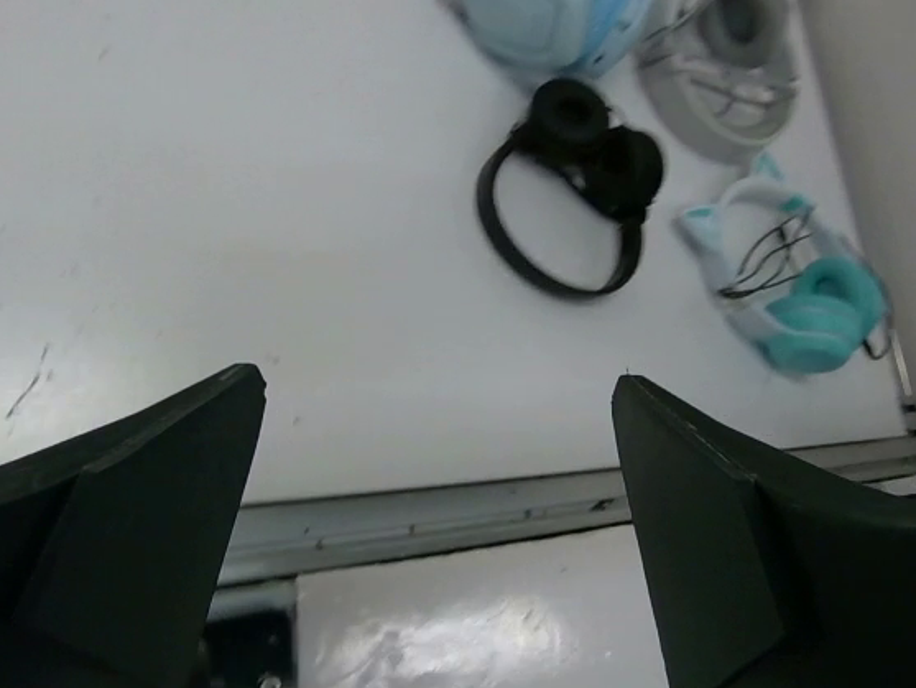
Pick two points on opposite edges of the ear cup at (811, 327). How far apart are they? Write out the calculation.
Physical size ≈ 7.6 cm
Edges: (809, 373), (814, 294)
Apparent size = √((814 - 809)² + (373 - 294)²) = 79 px
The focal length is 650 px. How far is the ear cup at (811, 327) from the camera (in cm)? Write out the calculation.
Depth = focal length × physical size / apparent size = 650 × 7.6 / 79 = 62.5 cm
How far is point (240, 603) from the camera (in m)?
0.344
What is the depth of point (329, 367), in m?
0.408
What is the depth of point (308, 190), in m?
0.431
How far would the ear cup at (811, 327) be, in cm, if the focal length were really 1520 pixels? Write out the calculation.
Depth = focal length × physical size / apparent size = 1520 × 7.6 / 79 = 146.2 cm
